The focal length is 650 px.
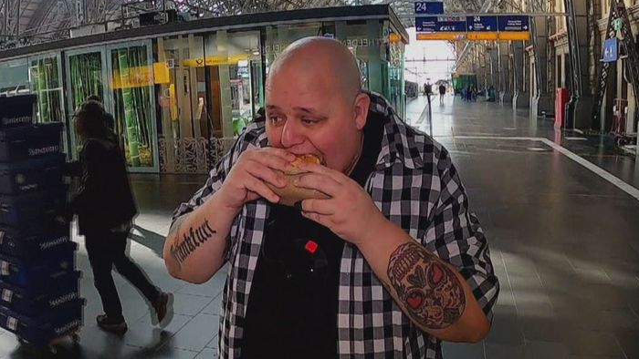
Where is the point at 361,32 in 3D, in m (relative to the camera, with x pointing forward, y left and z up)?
(13.07, -0.78, 2.87)

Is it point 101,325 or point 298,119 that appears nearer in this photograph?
point 298,119

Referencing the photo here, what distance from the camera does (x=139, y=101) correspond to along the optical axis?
14.9m

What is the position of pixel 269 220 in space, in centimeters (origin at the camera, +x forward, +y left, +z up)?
(162, 13, -10)

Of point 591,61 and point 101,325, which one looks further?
point 591,61

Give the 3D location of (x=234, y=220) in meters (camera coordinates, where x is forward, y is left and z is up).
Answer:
(1.60, 0.21, -0.10)

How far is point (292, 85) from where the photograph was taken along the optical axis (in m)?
1.36

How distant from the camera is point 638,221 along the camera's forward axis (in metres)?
9.25

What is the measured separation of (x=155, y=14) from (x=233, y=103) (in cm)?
285

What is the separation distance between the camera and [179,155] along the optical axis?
14850 millimetres

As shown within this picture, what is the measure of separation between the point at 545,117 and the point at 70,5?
1054 inches

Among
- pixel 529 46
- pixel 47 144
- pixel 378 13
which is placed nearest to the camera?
pixel 47 144

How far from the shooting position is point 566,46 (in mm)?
26975

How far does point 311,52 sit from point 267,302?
592mm

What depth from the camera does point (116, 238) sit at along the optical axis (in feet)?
17.5

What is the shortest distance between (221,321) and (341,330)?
15.6 inches

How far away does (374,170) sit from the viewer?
1.58 meters

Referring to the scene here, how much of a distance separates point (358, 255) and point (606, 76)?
23.3 metres

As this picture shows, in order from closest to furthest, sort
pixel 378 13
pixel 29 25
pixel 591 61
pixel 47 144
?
pixel 47 144
pixel 378 13
pixel 591 61
pixel 29 25

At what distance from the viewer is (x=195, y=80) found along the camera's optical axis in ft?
47.3

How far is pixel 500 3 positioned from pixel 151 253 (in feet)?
122

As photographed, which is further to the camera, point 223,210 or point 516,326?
point 516,326

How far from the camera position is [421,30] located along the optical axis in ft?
85.4
